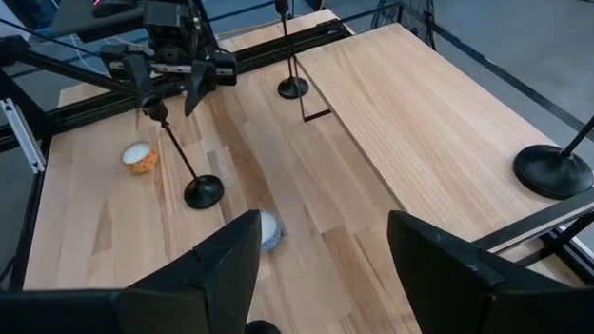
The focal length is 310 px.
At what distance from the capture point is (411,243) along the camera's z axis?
3.42 inches

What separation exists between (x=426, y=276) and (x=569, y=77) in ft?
8.120

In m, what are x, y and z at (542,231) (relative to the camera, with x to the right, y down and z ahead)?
(0.210, 0.055, 0.258)

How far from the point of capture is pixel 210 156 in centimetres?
60.7

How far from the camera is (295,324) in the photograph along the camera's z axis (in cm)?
40.2

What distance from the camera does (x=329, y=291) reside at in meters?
0.422

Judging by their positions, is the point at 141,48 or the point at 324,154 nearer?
the point at 141,48

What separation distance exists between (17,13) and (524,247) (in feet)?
12.097

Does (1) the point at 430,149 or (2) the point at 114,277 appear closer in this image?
(1) the point at 430,149

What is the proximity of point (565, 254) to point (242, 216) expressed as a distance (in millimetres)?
490

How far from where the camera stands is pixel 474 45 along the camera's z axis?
7.120 feet

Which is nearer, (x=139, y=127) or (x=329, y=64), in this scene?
(x=329, y=64)

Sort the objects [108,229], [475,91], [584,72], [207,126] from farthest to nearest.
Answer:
1. [584,72]
2. [207,126]
3. [108,229]
4. [475,91]

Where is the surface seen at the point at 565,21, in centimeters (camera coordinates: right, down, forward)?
(196.0, -106.2, 221.4)

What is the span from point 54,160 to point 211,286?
0.771 metres

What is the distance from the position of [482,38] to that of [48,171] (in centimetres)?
260.6

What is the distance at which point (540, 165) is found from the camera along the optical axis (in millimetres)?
315

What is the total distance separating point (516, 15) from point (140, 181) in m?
2.896

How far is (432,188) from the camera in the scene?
0.331 m

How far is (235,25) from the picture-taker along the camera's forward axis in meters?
2.798

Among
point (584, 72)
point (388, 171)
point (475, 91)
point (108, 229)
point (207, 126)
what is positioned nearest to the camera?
point (388, 171)

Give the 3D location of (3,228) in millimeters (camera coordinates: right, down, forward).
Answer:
(-524, 110, 553)

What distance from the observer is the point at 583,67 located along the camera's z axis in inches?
74.56
